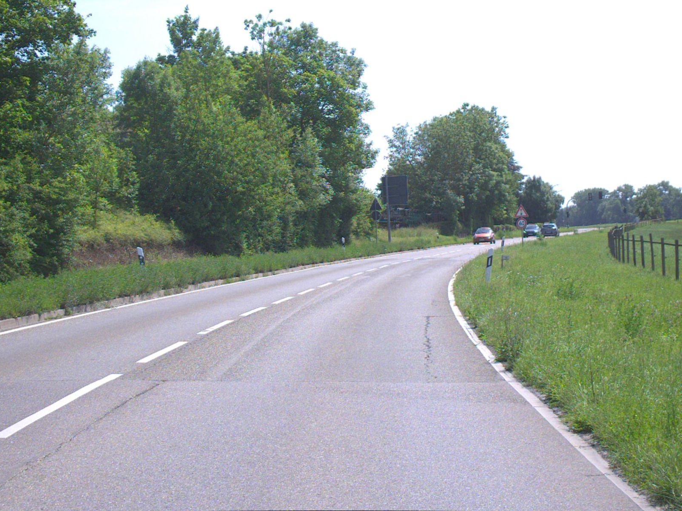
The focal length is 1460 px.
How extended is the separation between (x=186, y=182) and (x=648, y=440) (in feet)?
172

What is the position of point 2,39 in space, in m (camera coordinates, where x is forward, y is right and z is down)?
(44.39, -10.30, -6.55)

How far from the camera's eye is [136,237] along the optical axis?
51.7 metres

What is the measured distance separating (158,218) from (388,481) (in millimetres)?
48252

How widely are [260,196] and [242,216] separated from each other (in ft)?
4.32

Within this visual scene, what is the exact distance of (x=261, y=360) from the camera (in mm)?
16447

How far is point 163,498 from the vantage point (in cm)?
807

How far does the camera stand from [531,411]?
39.2ft

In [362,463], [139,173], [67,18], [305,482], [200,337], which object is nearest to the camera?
[305,482]

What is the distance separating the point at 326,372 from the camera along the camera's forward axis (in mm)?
15100

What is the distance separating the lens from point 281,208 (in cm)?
7188

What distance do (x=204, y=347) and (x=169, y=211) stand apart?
44829 mm

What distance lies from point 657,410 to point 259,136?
54.3m

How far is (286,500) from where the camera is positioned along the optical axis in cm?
802

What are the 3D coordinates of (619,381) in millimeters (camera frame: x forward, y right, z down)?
(11925, 2270, 1022)

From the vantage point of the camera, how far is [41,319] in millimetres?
23822

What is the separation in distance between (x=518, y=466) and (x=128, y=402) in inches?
170

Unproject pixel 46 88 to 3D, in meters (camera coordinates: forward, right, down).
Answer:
(41.39, -8.37, -4.72)

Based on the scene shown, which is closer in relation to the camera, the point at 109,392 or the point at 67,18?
the point at 109,392

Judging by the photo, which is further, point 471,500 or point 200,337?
point 200,337

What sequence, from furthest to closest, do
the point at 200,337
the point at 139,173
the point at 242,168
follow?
1. the point at 242,168
2. the point at 139,173
3. the point at 200,337

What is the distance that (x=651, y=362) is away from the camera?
13905 millimetres

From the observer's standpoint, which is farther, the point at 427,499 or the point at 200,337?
the point at 200,337
